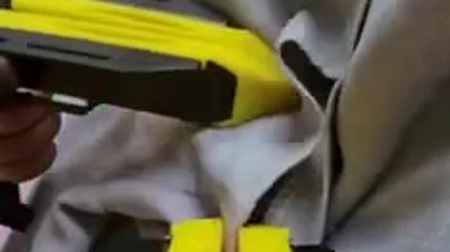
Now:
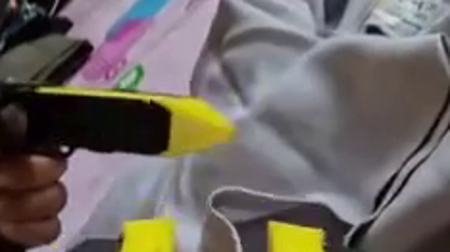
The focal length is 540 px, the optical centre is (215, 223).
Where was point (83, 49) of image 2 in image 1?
out of view
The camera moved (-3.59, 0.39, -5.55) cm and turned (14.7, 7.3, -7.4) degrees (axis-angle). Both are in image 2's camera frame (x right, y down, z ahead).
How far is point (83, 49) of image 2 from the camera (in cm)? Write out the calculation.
In image 1: out of view, so can't triangulate
Depth ≈ 69.2 cm
